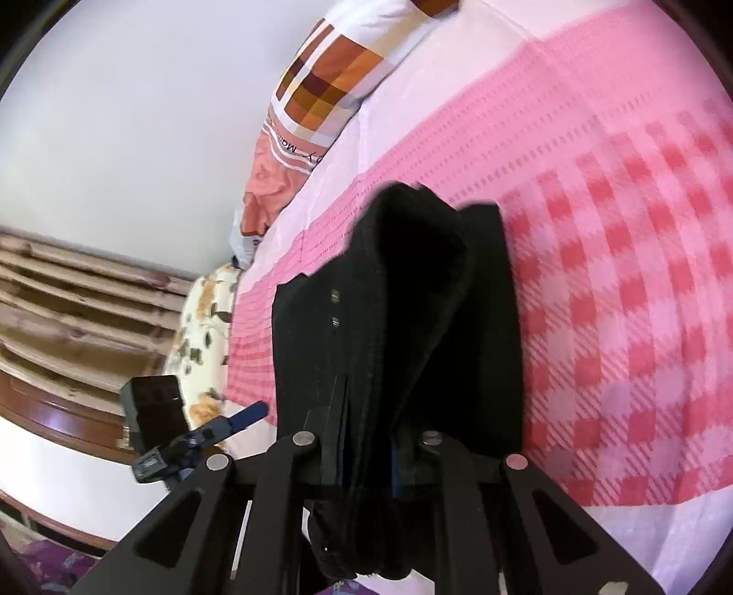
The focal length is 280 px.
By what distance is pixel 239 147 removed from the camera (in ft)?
1.893

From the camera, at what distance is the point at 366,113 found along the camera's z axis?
1.067 ft

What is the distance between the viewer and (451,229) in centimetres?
11.1

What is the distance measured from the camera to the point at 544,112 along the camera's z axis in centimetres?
11.1

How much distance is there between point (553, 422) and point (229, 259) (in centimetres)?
120.7

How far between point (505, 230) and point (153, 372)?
1.402m

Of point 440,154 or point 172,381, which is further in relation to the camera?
point 172,381

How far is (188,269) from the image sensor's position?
1.128 m

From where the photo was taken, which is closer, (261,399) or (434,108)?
(434,108)

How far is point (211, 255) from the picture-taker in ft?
3.417

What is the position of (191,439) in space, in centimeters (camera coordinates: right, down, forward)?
(-14.5, 10.9, 18.4)

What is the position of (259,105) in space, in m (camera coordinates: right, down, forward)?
(-0.232, -0.448, 0.467)

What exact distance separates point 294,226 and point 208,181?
45.7cm

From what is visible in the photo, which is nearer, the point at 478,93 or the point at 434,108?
the point at 478,93

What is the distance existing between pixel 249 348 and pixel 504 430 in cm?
56.1

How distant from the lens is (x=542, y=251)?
11.4 centimetres

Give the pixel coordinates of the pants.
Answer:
(412, 321)

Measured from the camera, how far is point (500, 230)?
5.00 inches
